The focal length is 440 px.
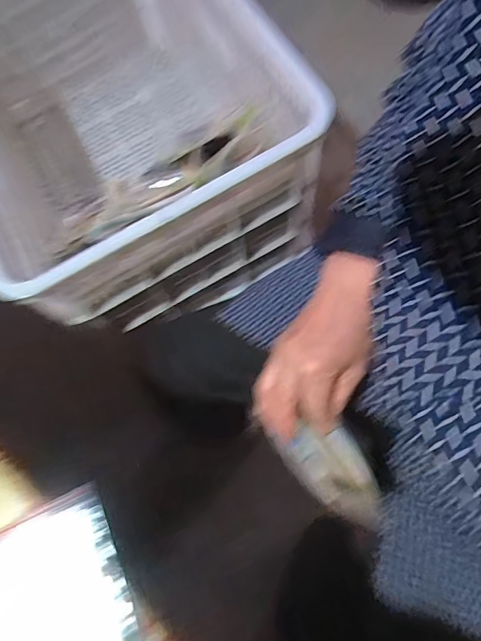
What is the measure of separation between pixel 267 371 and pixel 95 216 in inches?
16.92

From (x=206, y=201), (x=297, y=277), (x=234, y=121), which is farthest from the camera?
(x=234, y=121)

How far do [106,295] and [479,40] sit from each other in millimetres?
457

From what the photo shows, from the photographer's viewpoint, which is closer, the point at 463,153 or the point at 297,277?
the point at 463,153

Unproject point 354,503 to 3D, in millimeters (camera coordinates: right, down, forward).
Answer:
(101, 164, 397)

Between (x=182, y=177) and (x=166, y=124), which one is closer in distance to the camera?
(x=182, y=177)

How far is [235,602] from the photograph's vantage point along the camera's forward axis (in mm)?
925

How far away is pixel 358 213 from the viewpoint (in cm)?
36.6

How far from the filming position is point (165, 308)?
659 mm

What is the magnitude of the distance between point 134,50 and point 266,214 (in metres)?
0.598

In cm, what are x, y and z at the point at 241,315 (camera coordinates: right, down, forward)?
(0.1, -0.7, 52.5)

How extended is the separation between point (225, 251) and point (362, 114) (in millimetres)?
755

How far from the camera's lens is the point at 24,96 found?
87.0 cm

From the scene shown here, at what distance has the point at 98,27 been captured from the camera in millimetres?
876

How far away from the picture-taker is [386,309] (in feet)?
0.833

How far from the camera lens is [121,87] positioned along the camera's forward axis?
90.9 centimetres

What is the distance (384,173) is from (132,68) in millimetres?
764

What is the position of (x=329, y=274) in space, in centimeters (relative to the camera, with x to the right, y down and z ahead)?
(7.4, -3.8, 37.0)

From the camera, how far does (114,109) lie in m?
0.904

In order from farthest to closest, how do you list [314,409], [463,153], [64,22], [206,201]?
[64,22]
[206,201]
[314,409]
[463,153]

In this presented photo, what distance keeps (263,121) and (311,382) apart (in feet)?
1.440

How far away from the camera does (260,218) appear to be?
0.584m

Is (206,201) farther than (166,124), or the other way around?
(166,124)
